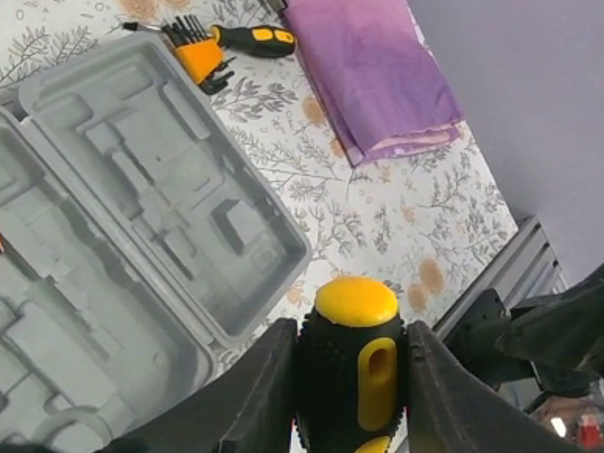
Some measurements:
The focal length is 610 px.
<question>quick q: the spot at pixel 282,337 under 30cm from the cam?</question>
<answer>Yes.</answer>
<question>Tell me if the spot at pixel 259,229 is nearer to the camera than 100cm.</question>
<answer>Yes.</answer>
<question>camera to the spot at pixel 405,38 distance pls
Use centimetres.</question>
<answer>That's 68.7cm.</answer>
<question>What's the depth to the spot at pixel 523,17 in centimetres?</question>
<answer>Roughly 74.0cm.</answer>
